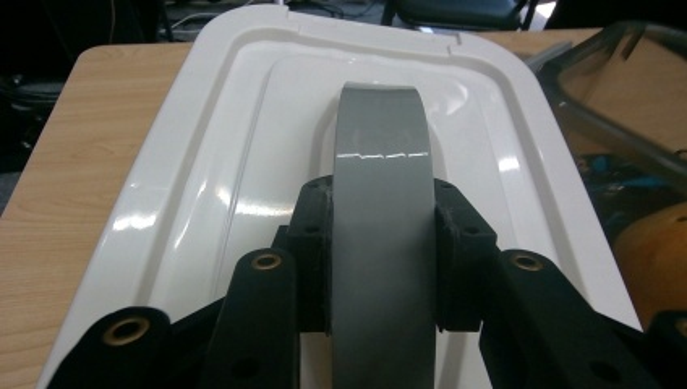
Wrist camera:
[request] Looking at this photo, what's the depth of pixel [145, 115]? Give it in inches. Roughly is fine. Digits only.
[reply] 13
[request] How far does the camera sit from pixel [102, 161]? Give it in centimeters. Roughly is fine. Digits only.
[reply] 29
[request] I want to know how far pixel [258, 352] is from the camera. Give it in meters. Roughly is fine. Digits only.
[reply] 0.05
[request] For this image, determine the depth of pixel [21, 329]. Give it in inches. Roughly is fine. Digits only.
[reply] 8
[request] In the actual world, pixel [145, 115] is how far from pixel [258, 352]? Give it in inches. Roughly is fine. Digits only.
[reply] 14
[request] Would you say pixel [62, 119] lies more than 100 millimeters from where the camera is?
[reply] yep
